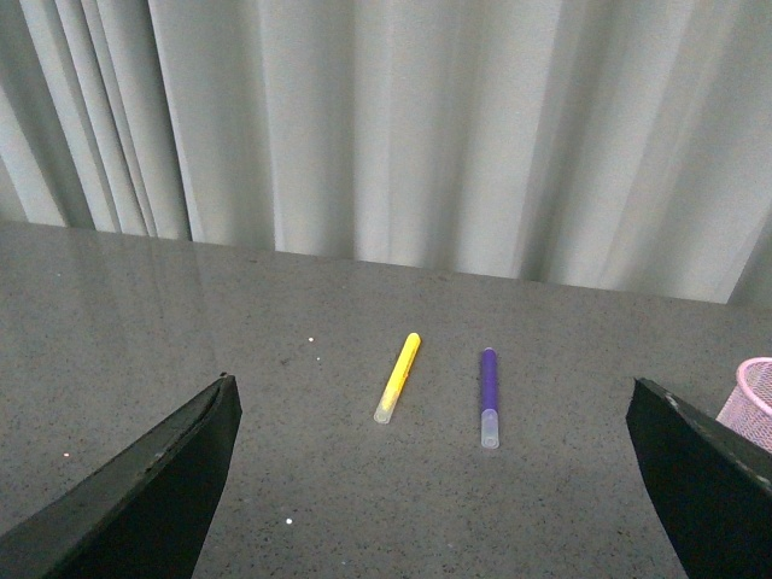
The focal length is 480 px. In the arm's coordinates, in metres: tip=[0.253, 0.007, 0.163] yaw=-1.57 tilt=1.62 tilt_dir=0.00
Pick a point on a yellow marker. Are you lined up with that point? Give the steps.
Yellow marker: pixel (399, 375)
Spot straight below the gripper: below the image
Gap right in the image ≈ 0.013 m
Gap up in the image ≈ 0.321 m
Image right, in the arm's axes = (cos(yaw), sin(yaw)) = (cos(-1.57), sin(-1.57)) = (0.001, -1.000)
Image up, in the arm's axes = (-sin(yaw), cos(yaw)) = (1.000, 0.001)
Move = gap right * image right + gap up * image up = 0.013 * (0.001, -1.000) + 0.321 * (1.000, 0.001) = (0.321, -0.013) m
New position = tip + move = (0.253, 0.007) + (0.321, -0.013) = (0.574, -0.006) m
Length of the move = sqrt(0.321^2 + (-0.013)^2) = 0.321 m
Lined up (within 0.02 m)? 0.321 >= 0.02, so no
